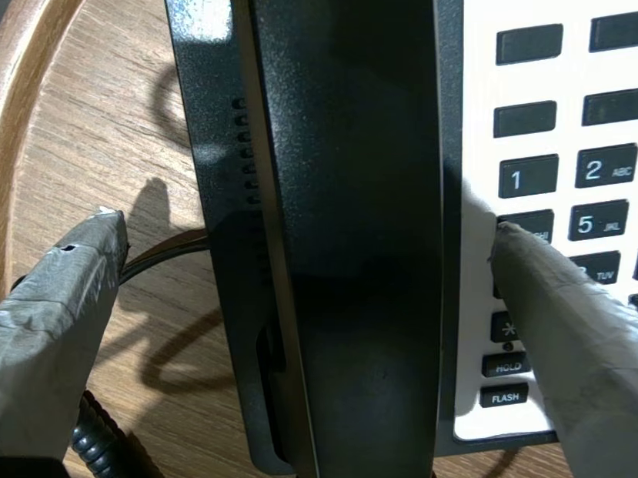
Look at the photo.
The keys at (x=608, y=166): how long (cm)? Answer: ~1.5 centimeters.
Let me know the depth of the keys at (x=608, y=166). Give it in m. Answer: ~0.131 meters.
